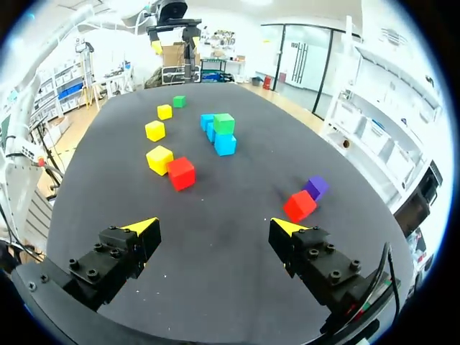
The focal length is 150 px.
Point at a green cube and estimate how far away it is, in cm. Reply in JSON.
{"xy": [224, 122], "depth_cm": 24.4}
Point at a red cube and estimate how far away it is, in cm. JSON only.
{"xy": [181, 170], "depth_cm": 19.1}
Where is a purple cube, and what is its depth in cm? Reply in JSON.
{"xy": [317, 187], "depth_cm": 19.0}
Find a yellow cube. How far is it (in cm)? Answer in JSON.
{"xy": [160, 156], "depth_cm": 20.8}
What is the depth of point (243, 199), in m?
0.200
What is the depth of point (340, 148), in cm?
104.7
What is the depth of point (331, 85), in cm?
217.2
